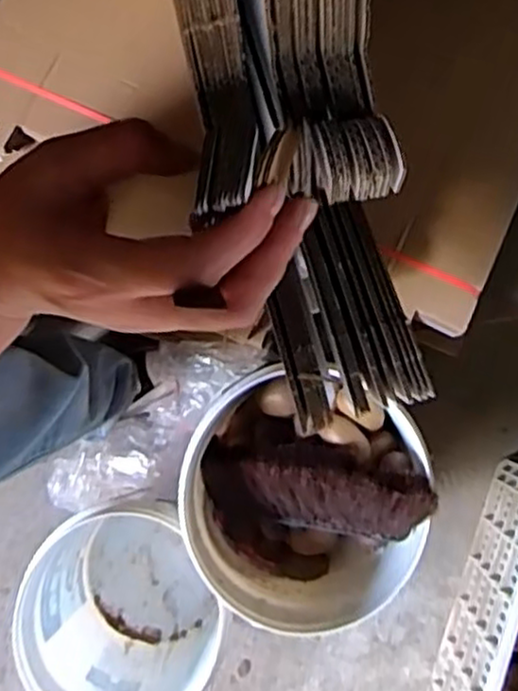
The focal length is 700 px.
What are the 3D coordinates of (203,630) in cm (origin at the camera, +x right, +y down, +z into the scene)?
(-7.7, 40.5, 117.9)

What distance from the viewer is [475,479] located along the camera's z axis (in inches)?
45.68

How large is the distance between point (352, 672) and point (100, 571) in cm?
41.8

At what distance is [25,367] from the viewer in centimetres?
79.2

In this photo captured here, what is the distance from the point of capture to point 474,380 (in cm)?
115.2

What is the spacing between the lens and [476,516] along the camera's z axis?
116.7 cm

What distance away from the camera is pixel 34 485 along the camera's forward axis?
1.223m

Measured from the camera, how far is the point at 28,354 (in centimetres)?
80.7

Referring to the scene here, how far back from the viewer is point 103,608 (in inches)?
48.37

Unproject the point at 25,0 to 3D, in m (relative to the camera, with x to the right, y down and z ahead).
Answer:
(-0.348, -0.519, 0.989)

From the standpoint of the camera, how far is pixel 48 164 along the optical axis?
26.0 centimetres

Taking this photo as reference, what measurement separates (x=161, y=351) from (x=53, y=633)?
1.292ft

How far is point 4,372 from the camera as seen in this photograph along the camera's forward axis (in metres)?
0.756

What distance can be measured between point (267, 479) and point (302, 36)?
75.6 centimetres

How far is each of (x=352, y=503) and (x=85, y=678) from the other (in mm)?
459

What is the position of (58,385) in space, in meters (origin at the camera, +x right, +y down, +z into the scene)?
(-0.215, 0.030, 0.806)
